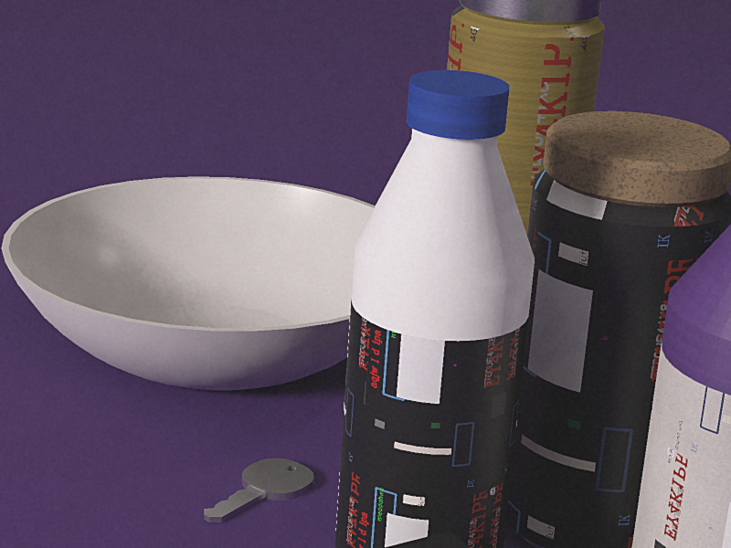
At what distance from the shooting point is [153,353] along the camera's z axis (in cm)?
63.2

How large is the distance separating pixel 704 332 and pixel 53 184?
1.717 ft

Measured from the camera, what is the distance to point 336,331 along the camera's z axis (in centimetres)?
63.8

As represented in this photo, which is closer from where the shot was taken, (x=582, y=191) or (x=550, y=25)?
(x=582, y=191)

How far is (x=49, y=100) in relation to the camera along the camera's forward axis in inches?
42.25

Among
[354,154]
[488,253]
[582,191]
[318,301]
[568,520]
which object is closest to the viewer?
[488,253]

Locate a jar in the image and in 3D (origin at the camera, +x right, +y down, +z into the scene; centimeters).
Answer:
(605,312), at (7.9, 1.3, 52.9)

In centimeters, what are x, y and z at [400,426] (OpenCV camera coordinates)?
(1.1, 4.7, 49.4)

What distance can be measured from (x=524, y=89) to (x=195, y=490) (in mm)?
275

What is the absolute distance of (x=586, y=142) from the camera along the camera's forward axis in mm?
529

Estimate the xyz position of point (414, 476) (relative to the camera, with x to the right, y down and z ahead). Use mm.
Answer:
(15, 63, 498)

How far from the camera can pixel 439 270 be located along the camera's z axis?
475mm

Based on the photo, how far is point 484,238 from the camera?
1.565 feet

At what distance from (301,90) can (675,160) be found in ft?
2.108

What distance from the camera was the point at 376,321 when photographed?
488 millimetres

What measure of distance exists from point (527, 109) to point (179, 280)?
0.608 ft

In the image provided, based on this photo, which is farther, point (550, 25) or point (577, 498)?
point (550, 25)

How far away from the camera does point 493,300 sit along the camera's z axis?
1.576ft

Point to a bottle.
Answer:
[437,330]
